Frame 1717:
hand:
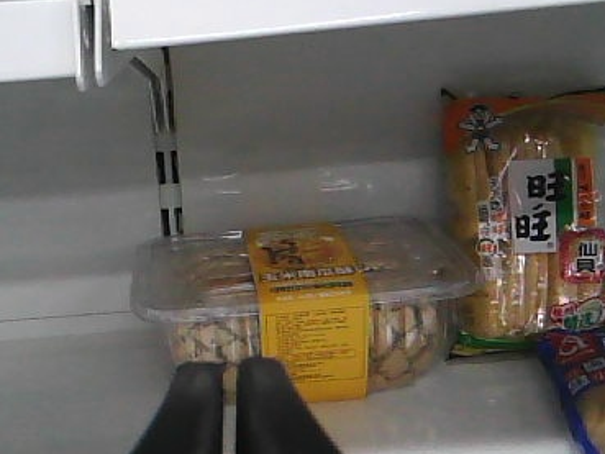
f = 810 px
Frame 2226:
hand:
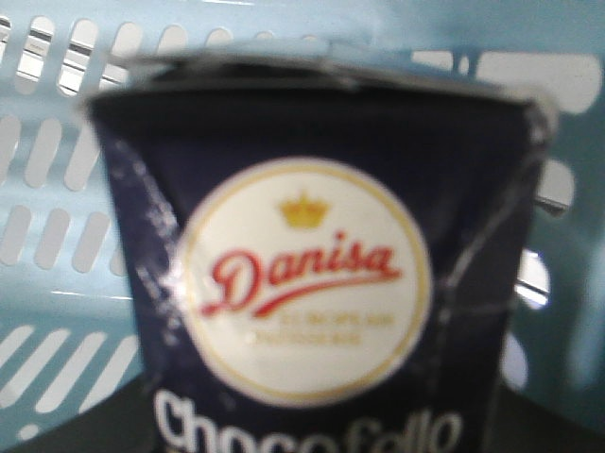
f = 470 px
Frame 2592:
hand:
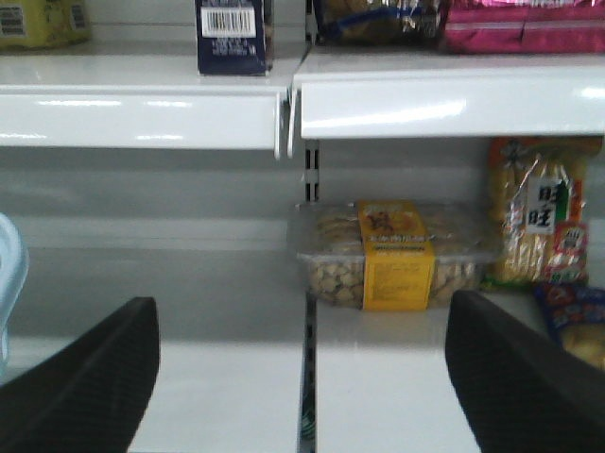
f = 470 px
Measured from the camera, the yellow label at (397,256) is 0.505 m away.
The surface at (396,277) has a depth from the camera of 0.518 m.
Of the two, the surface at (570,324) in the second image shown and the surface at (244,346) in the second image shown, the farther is the surface at (570,324) in the second image shown.
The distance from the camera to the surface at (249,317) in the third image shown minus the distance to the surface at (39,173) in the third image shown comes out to -0.116 m.
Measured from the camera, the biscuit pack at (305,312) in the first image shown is 0.542 m away.
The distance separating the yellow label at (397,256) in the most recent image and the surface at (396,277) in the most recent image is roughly 0.028 m.
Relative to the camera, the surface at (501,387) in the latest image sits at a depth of 0.096 m.
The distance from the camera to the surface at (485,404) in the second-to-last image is 0.071 m.
